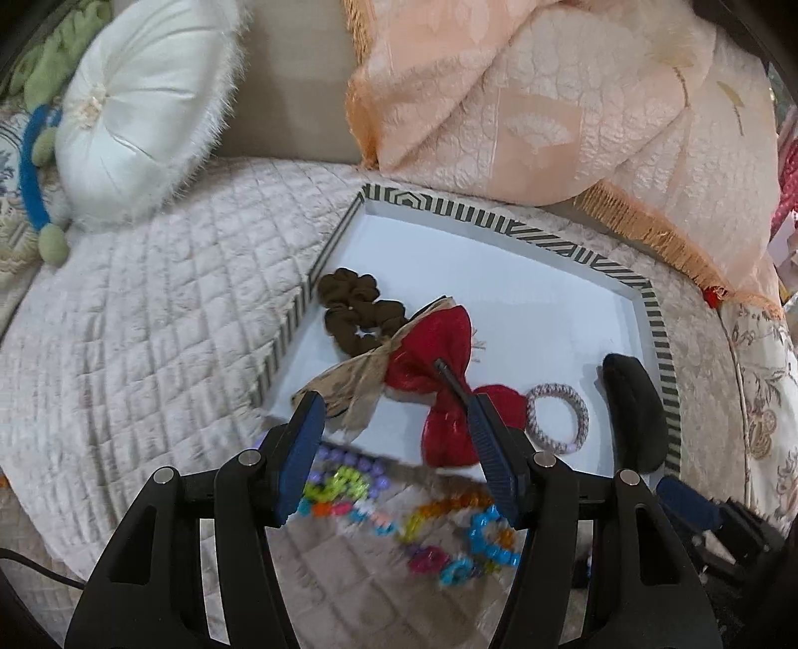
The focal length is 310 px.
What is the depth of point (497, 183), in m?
0.32
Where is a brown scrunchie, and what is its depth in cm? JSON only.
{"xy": [347, 296], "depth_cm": 21.7}
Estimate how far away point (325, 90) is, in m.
0.31
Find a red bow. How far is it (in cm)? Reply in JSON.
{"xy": [442, 334], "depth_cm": 18.7}
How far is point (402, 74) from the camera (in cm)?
23.3
